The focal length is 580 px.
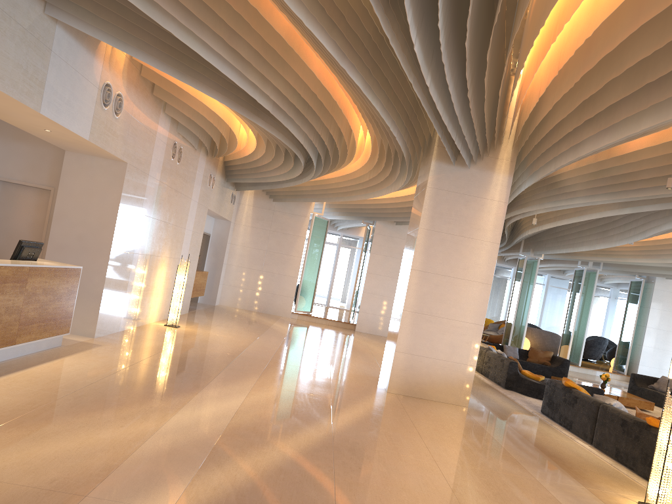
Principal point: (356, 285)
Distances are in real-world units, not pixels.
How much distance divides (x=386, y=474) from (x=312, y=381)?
3.64 meters

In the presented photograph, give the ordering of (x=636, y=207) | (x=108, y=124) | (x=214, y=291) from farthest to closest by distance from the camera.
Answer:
(x=214, y=291)
(x=636, y=207)
(x=108, y=124)

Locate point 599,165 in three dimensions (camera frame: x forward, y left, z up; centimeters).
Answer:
(860, -360, 177)

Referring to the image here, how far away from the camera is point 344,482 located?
4483 mm

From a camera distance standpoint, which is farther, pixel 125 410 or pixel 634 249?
pixel 634 249

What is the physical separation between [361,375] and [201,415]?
4510 mm

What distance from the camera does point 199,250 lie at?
1413 cm

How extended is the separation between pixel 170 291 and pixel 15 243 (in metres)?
3.81

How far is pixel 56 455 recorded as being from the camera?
3939mm

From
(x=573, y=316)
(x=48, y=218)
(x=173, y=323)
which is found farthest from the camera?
(x=573, y=316)

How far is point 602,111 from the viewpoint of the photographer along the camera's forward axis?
20.2 ft

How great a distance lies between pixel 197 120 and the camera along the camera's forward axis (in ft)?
33.7

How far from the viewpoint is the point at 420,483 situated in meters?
4.80

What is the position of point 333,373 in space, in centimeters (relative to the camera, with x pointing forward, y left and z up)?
(950, 37, -143)

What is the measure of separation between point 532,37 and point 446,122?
1529 millimetres

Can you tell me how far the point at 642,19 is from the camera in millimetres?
4372

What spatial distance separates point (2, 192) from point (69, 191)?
1.13 m

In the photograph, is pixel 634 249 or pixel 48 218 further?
pixel 634 249

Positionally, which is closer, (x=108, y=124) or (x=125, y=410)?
(x=125, y=410)

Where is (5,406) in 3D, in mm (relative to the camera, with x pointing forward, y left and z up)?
(4730, 2850, -983)

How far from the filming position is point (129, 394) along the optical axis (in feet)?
19.1

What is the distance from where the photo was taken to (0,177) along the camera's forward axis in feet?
28.1

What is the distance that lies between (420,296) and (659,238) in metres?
8.38
